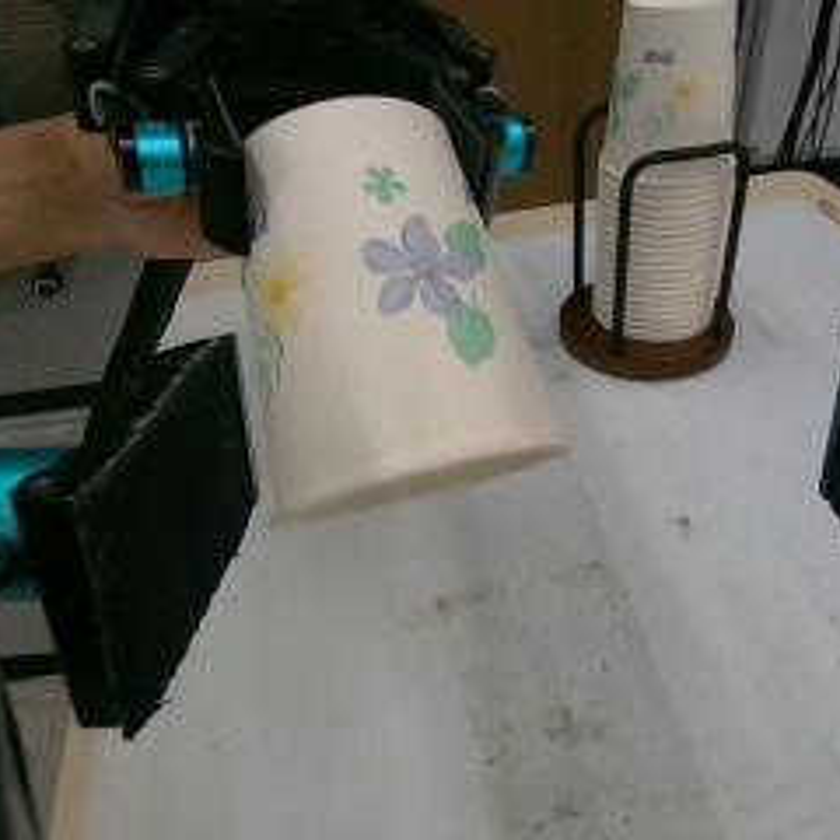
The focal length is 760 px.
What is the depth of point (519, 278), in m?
0.535
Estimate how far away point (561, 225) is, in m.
0.623
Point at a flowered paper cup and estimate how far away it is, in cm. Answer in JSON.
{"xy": [404, 400], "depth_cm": 13.8}
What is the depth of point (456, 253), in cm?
15.3
